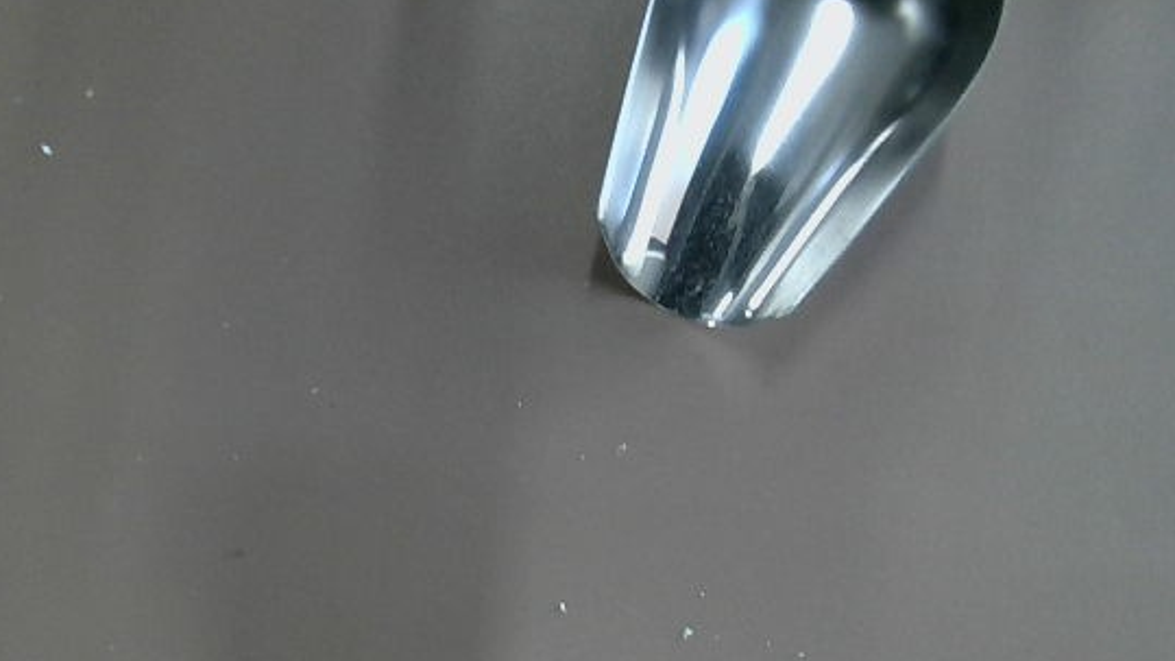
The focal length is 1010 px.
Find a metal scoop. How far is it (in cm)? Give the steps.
Position in the image: (812, 49)
Edges: (635, 64), (930, 142)
Span in pixels = sqrt((930 - 635)**2 + (142 - 64)**2) = 305 px
True span ~ 8.9 cm
Depth = focal length * true span / span in pixels = 1010 * 8.9 / 305 = 29.5 cm
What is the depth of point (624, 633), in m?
0.32
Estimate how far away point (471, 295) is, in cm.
32.6
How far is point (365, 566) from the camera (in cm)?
32.5
